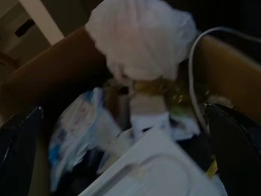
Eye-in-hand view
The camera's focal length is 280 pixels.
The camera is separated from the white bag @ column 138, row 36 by 31.2 cm.
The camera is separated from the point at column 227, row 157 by 9.6 cm.
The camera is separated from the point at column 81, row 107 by 42.1 cm.
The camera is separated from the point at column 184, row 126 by 34.4 cm.
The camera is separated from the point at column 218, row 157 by 10.4 cm.
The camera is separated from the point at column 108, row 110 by 39.4 cm.
